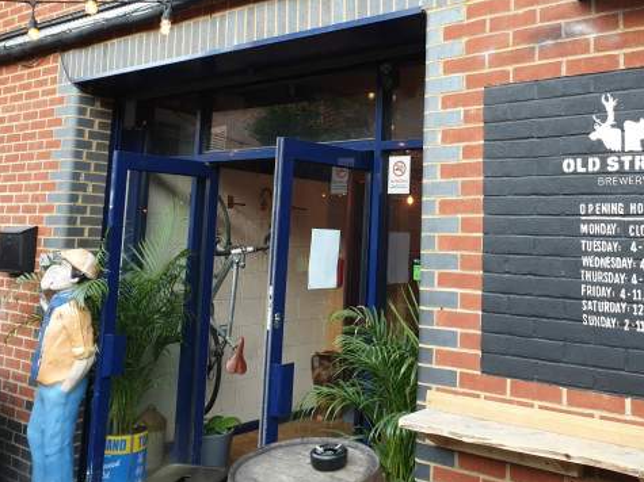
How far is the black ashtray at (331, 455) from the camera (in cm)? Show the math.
Opposite edges: (309, 456), (348, 456)
Physical size ≈ 13.9 cm
Size in pixels = 348 - 309 = 39 px
Focal length ≈ 640 px
Depth = focal length * physical size / size in pixels = 640 * 13.9 / 39 = 228.1 cm
